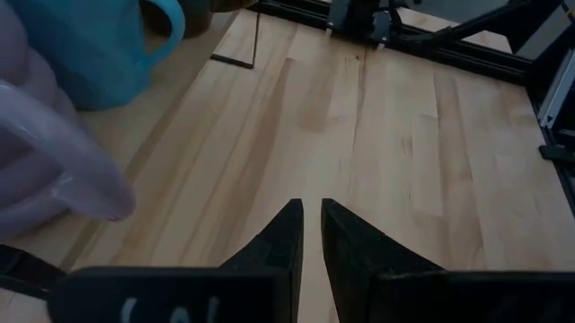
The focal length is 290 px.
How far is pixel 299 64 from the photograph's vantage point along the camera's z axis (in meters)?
0.513

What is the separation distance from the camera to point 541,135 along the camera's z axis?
510 mm

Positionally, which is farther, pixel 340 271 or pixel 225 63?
pixel 225 63

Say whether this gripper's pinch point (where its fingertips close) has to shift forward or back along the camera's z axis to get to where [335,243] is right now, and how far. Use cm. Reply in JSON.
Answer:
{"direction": "back", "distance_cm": 2.6}

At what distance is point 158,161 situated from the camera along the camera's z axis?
0.365 meters

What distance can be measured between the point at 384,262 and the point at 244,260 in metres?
0.030

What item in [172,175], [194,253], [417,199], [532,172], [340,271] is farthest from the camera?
[532,172]

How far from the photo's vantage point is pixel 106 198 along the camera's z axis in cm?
12.5

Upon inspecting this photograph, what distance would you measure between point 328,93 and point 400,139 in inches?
5.38

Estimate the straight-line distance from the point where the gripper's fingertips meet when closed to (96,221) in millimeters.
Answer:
145

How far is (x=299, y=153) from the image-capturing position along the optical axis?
1.329ft

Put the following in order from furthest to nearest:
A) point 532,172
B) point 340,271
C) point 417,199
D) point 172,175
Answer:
point 532,172, point 417,199, point 172,175, point 340,271

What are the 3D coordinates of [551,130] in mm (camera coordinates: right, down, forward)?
(474, -62, 521)

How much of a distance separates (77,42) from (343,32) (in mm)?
488

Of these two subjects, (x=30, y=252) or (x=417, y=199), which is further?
(x=417, y=199)

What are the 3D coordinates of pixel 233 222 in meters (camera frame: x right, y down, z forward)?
(-0.065, 0.068, 0.337)

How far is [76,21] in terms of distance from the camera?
164mm

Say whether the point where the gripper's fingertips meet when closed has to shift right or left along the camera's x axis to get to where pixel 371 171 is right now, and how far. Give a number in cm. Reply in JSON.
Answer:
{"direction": "right", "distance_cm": 10.5}

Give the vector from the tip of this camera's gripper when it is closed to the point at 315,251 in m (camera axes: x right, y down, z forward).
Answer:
(0.020, 0.081, 0.223)

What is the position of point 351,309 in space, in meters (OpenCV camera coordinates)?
(0.016, 0.037, 0.073)

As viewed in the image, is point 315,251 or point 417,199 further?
point 417,199

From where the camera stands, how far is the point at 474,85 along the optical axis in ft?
1.840

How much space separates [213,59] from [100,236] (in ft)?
1.043

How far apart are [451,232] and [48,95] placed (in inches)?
16.51

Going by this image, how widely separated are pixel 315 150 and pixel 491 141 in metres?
0.308

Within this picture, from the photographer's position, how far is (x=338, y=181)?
1.277ft

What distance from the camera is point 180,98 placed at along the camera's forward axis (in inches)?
9.56
